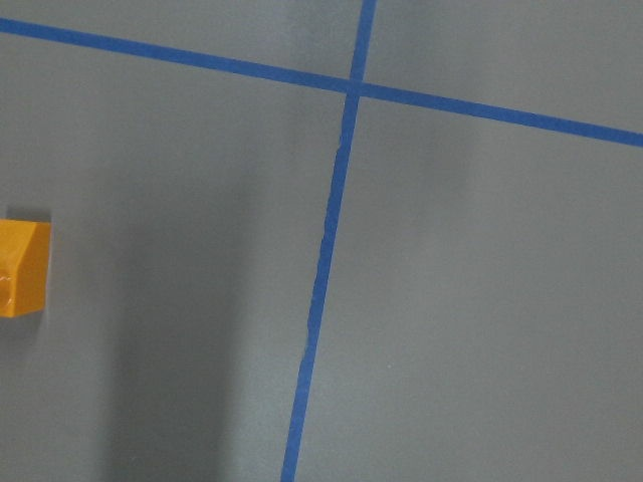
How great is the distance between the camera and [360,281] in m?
0.347

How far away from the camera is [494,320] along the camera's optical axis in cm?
35.2

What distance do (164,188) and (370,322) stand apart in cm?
18.1

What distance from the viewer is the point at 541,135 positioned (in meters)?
0.352

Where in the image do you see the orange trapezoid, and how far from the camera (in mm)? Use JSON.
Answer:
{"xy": [21, 269], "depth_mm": 307}

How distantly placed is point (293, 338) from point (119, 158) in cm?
18.4

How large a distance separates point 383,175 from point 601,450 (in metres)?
0.271

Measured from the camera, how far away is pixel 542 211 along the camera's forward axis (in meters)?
0.353

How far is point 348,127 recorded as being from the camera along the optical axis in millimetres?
345

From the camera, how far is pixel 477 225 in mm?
351

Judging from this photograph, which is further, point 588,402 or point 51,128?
point 588,402

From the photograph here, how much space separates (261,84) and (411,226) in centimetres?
15.2

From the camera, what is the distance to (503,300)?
13.87 inches

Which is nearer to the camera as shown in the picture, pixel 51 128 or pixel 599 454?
pixel 51 128

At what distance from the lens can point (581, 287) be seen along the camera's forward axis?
1.164 feet

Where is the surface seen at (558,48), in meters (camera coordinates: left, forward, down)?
(-0.178, 0.351, -0.145)

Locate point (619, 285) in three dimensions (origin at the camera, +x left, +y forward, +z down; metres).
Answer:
(-0.228, 0.356, 0.036)
